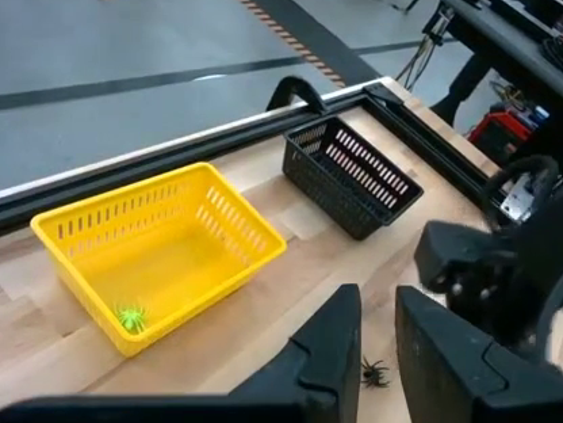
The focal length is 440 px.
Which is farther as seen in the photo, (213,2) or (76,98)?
(213,2)

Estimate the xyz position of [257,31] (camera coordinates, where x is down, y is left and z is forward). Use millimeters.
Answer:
(-1070, 132, 2694)

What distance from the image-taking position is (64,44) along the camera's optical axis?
6.378 feet

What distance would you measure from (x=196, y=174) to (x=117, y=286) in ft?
0.378

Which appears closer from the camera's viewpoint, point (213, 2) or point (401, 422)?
point (401, 422)

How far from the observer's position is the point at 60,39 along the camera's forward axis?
195.3 centimetres

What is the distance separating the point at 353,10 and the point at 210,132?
142.63 inches

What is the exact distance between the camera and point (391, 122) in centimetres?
70.7

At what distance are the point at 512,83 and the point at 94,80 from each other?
5.180 ft

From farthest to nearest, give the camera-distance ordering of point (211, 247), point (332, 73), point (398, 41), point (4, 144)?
point (398, 41)
point (332, 73)
point (4, 144)
point (211, 247)

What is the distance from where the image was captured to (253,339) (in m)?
0.368

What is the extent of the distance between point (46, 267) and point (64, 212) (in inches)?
2.25

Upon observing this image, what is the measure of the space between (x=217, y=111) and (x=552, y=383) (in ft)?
6.681

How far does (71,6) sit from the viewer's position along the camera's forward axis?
2151 mm

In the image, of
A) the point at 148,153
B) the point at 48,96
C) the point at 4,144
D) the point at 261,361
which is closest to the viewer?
the point at 261,361

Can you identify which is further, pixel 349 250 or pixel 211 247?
pixel 349 250

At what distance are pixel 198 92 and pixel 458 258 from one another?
76.26 inches

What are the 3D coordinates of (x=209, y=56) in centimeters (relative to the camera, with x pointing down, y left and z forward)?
(-78.1, 35.6, 230.6)

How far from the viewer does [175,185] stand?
39.3 centimetres

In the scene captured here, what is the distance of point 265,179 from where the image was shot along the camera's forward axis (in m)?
0.514

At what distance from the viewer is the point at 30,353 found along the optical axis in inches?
12.06

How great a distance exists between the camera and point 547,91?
2.737 feet

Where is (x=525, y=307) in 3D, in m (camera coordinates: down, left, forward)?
(0.059, -0.152, 0.253)
